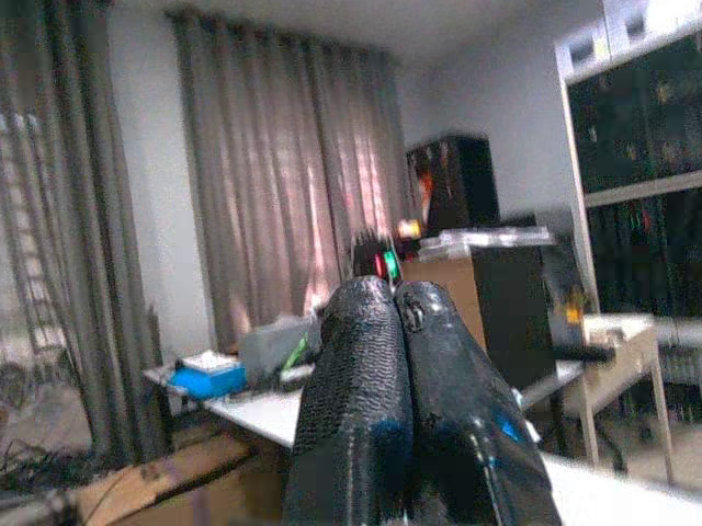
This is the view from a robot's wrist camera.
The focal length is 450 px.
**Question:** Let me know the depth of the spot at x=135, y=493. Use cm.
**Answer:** Approx. 112.8 cm

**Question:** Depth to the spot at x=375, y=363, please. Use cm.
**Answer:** Approx. 6.6 cm

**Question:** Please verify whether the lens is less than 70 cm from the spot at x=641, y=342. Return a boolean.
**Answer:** False

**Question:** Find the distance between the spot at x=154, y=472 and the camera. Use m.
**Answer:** Approx. 1.228 m

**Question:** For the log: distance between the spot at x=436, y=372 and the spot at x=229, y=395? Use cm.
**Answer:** Approx. 135.1 cm

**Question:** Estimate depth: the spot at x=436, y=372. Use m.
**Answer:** Approx. 0.067 m

